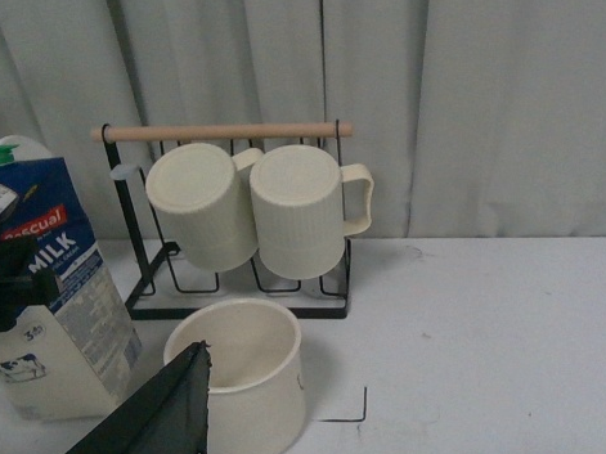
[INFO] the milk near 66,315 separation from fingertips: 318 mm
